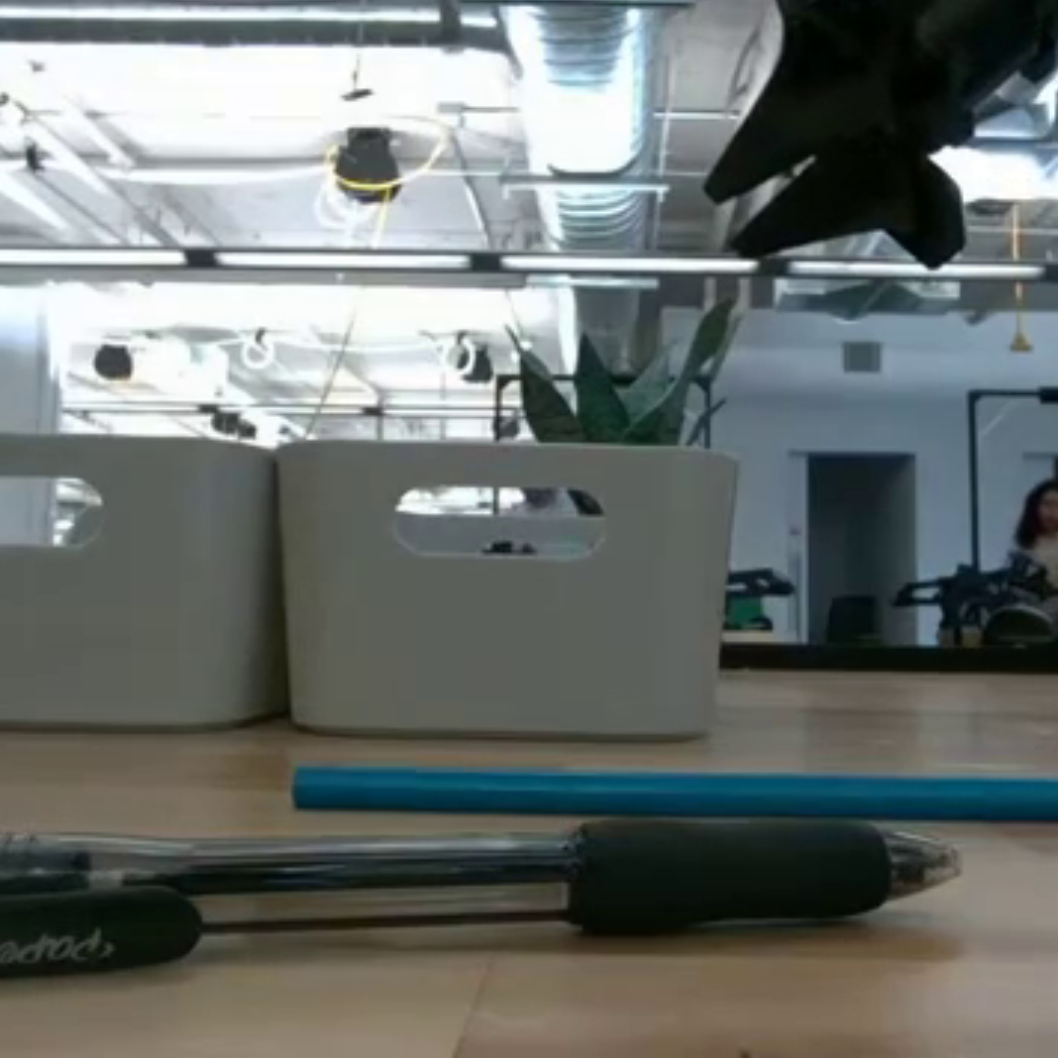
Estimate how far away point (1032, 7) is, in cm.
36.8
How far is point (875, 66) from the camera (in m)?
0.34
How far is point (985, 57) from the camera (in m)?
0.38
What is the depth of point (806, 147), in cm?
37.1
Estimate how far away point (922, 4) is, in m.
0.33
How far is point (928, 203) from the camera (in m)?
0.46
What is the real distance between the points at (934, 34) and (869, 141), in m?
0.06
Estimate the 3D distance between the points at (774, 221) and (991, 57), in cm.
10.2
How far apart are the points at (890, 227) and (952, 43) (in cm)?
7.9
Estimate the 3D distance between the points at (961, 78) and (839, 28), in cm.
6.0
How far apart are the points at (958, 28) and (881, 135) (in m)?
0.06
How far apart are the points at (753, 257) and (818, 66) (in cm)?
7.9
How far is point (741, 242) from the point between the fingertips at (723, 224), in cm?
2.1
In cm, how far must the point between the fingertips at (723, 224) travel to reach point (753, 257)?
2.3
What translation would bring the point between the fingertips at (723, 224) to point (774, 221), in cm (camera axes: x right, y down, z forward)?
2.4, -0.6, 1.7
